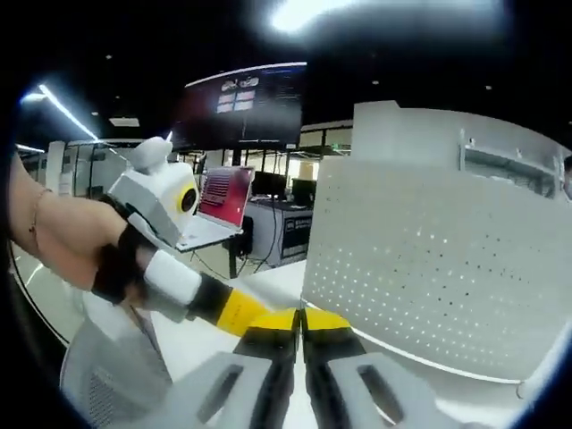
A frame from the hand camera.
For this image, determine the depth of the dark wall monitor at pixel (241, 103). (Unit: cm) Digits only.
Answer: 57.5
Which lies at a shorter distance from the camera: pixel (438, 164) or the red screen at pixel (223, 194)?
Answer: red screen at pixel (223, 194)
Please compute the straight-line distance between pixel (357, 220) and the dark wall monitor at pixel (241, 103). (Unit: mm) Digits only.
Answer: 577
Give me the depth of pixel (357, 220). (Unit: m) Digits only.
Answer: 0.364
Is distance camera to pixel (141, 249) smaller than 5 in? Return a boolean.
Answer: True
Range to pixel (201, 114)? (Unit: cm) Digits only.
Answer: 61.7
